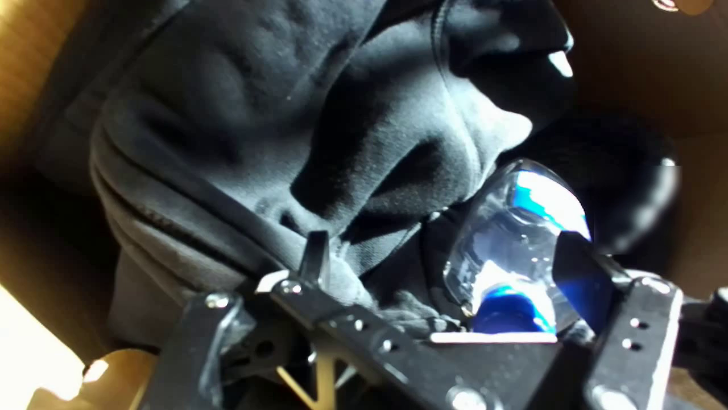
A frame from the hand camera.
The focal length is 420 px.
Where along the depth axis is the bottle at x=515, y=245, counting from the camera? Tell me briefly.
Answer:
About 8.2 in from the camera.
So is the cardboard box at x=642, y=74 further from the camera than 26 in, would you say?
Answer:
no
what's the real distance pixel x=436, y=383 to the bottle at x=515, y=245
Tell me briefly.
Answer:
About 5.9 in, straight-line.
